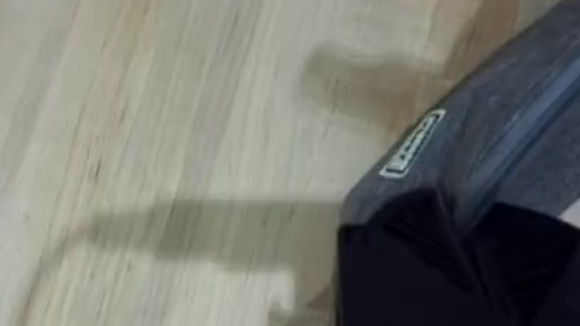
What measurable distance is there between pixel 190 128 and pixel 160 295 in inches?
3.31

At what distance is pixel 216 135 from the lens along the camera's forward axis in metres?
0.27

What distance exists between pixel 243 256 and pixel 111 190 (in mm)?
73

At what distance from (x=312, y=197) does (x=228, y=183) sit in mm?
43

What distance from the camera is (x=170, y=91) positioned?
0.28 meters

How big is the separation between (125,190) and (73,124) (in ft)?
0.14

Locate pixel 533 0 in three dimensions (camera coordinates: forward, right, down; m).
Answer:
(0.289, 0.138, -0.092)

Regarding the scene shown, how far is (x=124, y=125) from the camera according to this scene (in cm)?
27.3

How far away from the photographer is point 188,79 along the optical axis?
0.28 m

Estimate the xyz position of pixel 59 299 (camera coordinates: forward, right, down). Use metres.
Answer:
(0.257, -0.110, 0.065)

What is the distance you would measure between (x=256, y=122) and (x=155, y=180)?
0.191 ft

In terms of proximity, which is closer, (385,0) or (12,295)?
(12,295)

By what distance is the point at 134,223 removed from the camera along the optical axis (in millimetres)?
264

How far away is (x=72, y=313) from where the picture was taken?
25.6 cm

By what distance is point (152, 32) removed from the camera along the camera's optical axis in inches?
11.13

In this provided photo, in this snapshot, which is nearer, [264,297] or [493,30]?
[264,297]

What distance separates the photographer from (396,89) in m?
0.28

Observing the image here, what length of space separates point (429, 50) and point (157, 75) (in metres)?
0.15

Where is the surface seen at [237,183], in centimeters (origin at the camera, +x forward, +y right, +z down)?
(26.8, -2.6, 1.0)

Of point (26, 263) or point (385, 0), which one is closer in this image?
point (26, 263)

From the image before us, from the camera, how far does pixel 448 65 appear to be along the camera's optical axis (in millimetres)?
281
